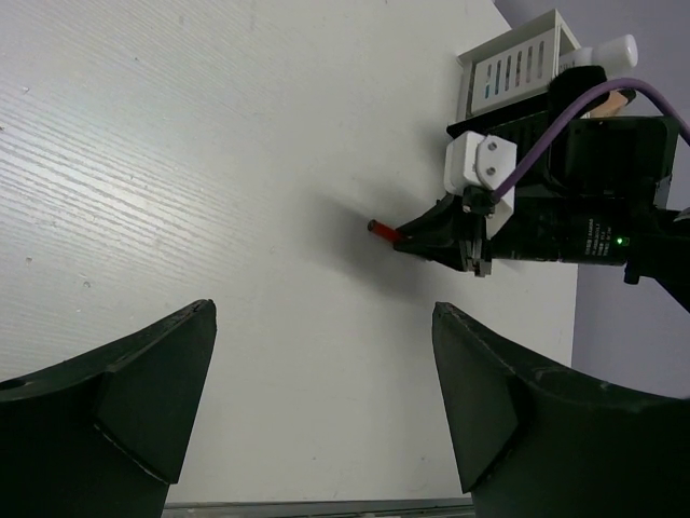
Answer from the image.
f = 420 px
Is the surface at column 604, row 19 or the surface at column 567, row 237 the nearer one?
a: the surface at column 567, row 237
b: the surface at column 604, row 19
a
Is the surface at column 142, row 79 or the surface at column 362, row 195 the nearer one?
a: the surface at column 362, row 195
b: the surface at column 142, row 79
b
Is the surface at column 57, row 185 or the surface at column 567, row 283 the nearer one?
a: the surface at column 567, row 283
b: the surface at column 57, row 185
b
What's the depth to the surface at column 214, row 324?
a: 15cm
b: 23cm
a
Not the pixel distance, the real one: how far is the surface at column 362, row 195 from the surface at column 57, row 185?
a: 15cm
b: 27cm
b
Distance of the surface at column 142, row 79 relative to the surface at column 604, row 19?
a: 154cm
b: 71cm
b
